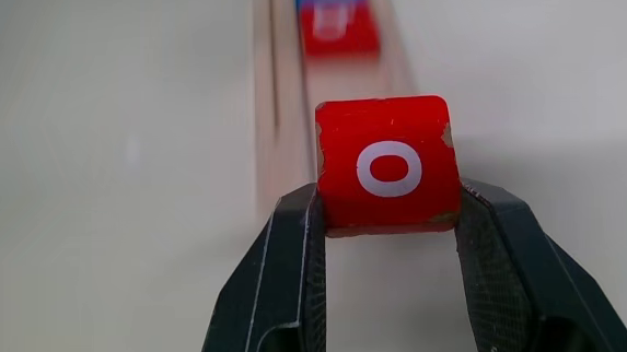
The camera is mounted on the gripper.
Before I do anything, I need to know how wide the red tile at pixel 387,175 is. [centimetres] 3.0
